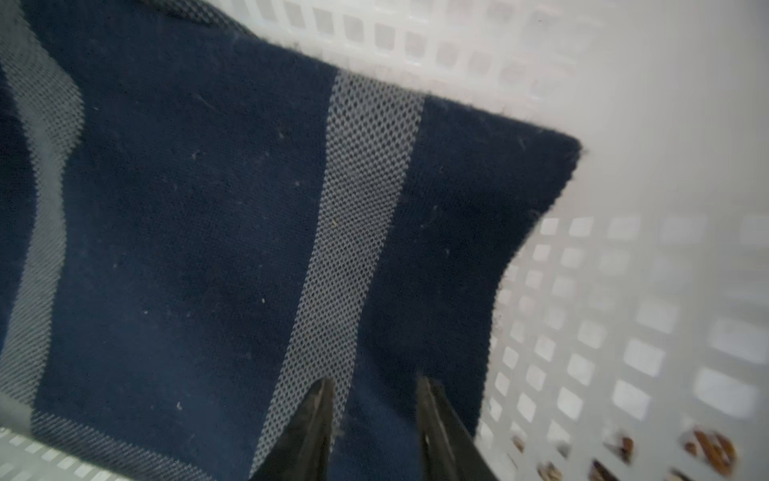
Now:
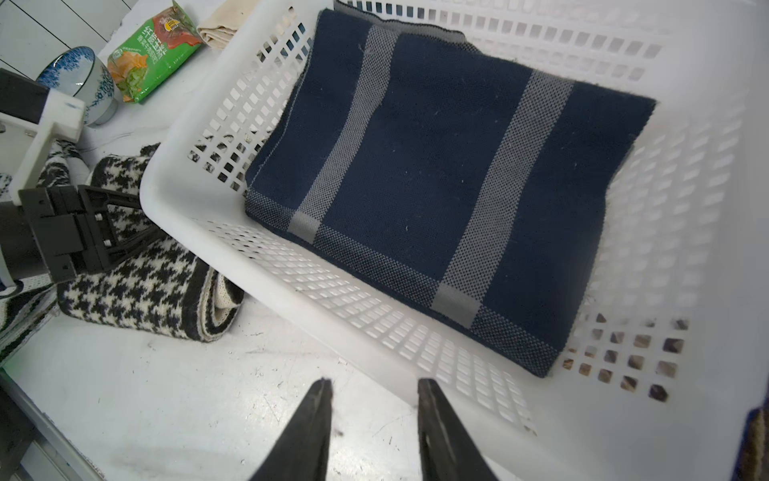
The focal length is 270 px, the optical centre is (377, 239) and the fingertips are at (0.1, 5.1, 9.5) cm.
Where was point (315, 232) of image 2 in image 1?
[28, 427]
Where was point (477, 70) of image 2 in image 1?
[218, 76]
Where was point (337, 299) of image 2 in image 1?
out of view
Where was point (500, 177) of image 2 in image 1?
[327, 282]
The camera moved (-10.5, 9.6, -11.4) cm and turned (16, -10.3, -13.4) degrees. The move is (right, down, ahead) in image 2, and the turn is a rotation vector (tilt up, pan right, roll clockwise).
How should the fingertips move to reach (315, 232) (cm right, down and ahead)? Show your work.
Match in image 1: (28, 427)
Lens distortion: small
Without the rotation = (28, 427) rotated by (-16, 10.3, 13.4) degrees = (47, 416)
Parallax in x = 47 − 315 = -268 px
Pixels from centre = 47 − 377 = -330 px
Depth = (focal length × move right − pixels from centre × move ahead) ÷ parallax = (270 × (-10.5) − (-330) × (-11.4)) ÷ (-268) = (-2835 − 3762) ÷ (-268) = -6597 ÷ (-268) = 24.6 cm
Right of the camera = (x − centre x) × depth ÷ focal length = (315 − 377) × 24.6 ÷ 270 = -5.6 cm
Down from the camera = (y − centre y) × depth ÷ focal length = (232 − 239) × 24.6 ÷ 270 = -0.6 cm
Offset = (right, down, depth) − fingertips = (-5.6, -0.6, 24.6) − (0.1, 5.1, 9.5) = (-5.7, -5.7, 15.1) cm
If I closed now, would that point be between the fingertips? no
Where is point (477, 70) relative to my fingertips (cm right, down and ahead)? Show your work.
Match in image 1: (218, 76)
Lens distortion: small
Without the rotation = (218, 76) rotated by (-16, 10.3, 13.4) degrees = (317, 152)
Parallax in x = 317 − 477 = -160 px
Pixels from centre = 317 − 377 = -60 px
Depth = (focal length × move right − pixels from centre × move ahead) ÷ parallax = (270 × (-10.5) − (-60) × (-11.4)) ÷ (-160) = (-2835 − 684) ÷ (-160) = -3519 ÷ (-160) = 22.0 cm
Right of the camera ≈ 8.2 cm
Down from the camera ≈ -12.9 cm
Offset = (right, down, depth) − fingertips = (8.2, -12.9, 22.0) − (0.1, 5.1, 9.5) = (8.1, -18.0, 12.5) cm
If I closed now, would that point be between the fingertips? no
